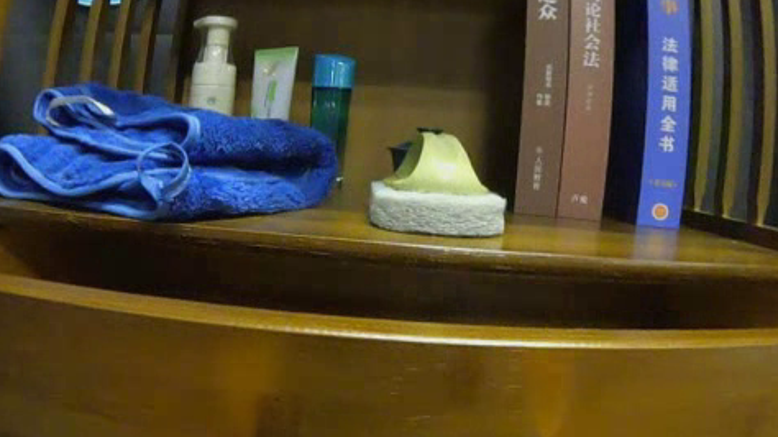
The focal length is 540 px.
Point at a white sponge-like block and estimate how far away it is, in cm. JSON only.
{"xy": [424, 212], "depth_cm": 27.8}
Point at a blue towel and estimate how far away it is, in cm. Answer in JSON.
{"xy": [132, 155], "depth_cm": 25.6}
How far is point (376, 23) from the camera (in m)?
0.547
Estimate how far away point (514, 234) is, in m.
0.309
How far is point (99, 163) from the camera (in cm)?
25.0
